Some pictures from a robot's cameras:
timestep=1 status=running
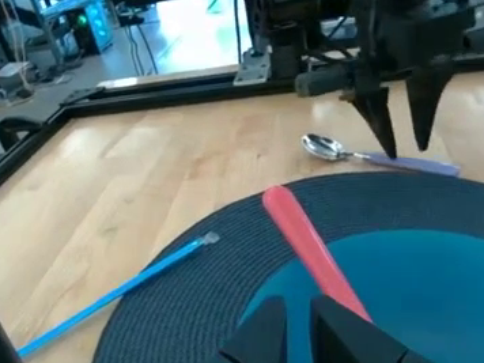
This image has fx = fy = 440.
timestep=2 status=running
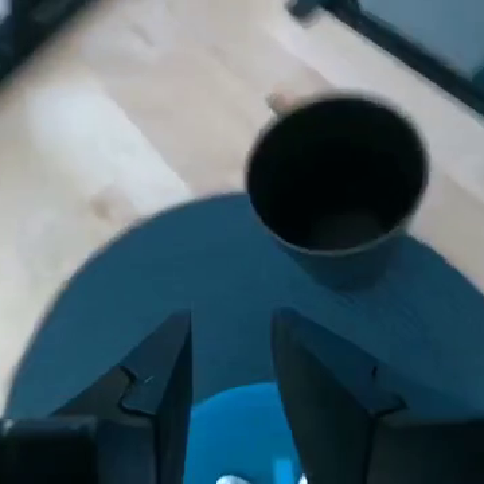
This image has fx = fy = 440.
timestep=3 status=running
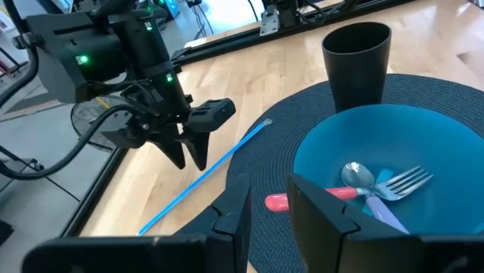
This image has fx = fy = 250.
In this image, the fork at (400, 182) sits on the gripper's right.
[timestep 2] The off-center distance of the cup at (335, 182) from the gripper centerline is 8.2 cm to the right.
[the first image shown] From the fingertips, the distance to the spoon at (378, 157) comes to 37.5 cm.
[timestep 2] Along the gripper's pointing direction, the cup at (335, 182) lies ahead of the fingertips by 17.4 cm.
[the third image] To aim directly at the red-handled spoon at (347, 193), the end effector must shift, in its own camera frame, down.
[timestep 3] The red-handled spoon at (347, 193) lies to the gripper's right.
